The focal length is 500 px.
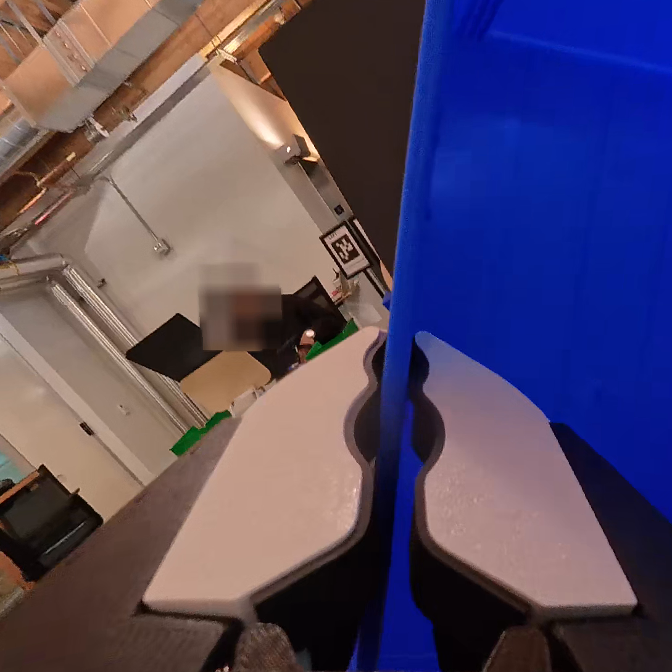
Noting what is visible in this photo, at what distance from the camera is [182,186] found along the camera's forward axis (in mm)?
4912

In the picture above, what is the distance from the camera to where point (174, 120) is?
476.5cm

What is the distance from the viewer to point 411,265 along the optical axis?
0.11m

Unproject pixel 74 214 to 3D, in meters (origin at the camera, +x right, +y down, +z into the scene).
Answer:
(-2.396, -1.108, 5.192)

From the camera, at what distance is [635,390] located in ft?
0.63

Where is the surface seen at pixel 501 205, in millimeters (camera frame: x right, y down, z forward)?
(65, -49, 188)

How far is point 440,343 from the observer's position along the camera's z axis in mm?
116

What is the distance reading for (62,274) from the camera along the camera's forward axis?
17.276ft

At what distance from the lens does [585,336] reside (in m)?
0.19

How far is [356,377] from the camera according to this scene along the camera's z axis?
0.345 ft

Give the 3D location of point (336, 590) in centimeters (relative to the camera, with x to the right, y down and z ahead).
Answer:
(0.0, 3.6, 6.7)

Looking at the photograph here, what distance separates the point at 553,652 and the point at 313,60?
56.1 cm

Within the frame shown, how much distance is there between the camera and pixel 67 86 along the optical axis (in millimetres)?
3164
